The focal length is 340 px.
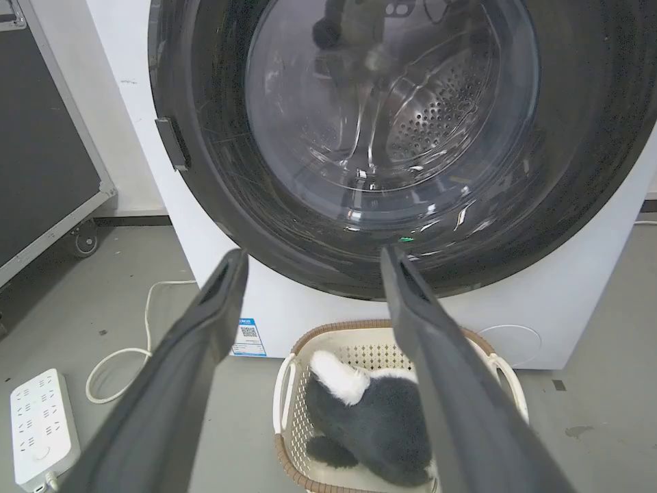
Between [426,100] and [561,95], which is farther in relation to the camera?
[426,100]

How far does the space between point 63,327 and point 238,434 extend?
1.988 feet

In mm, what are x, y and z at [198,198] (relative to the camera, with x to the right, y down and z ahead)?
(-164, -60, 416)

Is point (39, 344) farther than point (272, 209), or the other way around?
point (39, 344)

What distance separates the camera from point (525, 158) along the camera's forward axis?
1.135 feet

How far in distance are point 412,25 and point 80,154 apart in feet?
3.558

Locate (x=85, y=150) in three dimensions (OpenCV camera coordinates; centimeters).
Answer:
(-76.3, -29.9, 100.8)

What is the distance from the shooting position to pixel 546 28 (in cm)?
28.9

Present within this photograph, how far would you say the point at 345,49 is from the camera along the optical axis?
0.347m

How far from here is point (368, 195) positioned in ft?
1.467

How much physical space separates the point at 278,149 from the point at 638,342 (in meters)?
0.745

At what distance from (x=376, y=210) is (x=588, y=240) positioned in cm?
26.5

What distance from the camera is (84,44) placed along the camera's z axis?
864 millimetres

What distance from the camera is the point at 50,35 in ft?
2.810

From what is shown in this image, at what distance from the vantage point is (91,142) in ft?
3.363

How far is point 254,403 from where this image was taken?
609mm

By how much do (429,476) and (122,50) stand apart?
621 millimetres

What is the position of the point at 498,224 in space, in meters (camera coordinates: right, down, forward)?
(0.188, -0.024, 0.368)

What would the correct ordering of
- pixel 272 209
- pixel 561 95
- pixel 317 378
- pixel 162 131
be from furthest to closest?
pixel 317 378 → pixel 272 209 → pixel 162 131 → pixel 561 95

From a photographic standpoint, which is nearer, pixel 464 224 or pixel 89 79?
pixel 464 224

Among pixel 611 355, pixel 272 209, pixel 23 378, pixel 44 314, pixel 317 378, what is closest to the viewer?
pixel 272 209

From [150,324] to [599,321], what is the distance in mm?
992

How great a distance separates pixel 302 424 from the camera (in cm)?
51.0
